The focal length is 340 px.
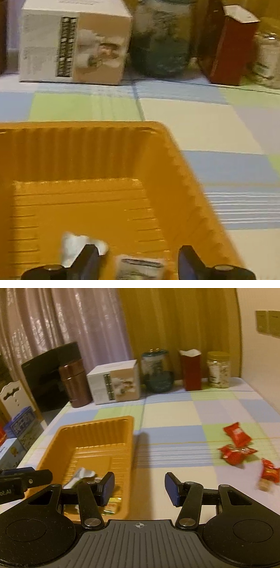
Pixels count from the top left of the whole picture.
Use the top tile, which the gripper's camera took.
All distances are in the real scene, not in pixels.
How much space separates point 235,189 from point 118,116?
0.698 ft

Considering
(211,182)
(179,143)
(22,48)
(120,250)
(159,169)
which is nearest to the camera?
(120,250)

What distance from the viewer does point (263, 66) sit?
693 millimetres

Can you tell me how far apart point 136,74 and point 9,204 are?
0.396 metres

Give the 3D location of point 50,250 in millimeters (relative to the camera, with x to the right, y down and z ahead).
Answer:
(-86, 104, 309)

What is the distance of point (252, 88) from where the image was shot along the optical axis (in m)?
0.696

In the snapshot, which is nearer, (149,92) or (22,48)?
(22,48)

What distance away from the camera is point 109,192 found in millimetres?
388

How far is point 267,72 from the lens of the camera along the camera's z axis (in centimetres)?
69.3

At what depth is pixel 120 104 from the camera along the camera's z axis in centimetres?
56.1

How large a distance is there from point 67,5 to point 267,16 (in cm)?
46.9

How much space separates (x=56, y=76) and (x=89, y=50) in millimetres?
73

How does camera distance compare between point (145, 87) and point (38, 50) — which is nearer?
point (38, 50)

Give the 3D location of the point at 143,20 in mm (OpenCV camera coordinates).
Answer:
(7, -218, 606)

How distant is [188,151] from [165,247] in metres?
0.173

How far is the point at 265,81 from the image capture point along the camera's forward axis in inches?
27.74

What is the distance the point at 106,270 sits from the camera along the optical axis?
0.987ft

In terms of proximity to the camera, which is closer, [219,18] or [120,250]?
[120,250]

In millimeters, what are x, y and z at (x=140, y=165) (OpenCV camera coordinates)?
(1, 30, 409)

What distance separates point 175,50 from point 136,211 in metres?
0.360

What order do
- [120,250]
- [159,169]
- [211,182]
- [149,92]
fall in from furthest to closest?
1. [149,92]
2. [211,182]
3. [159,169]
4. [120,250]

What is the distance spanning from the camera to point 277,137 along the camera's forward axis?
1.794 ft

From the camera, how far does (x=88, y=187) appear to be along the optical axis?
0.390 meters
